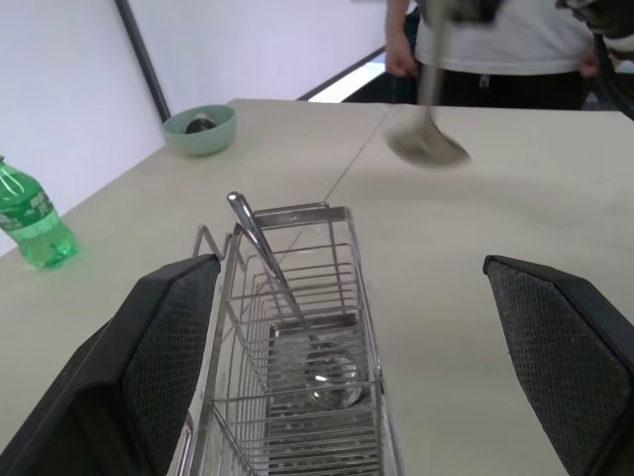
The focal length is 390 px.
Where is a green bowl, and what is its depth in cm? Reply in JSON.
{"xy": [205, 146], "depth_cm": 68.2}
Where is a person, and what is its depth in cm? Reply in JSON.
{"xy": [495, 51], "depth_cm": 83.8}
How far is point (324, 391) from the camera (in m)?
0.264
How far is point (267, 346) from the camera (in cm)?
33.6
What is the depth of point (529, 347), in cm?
8.3
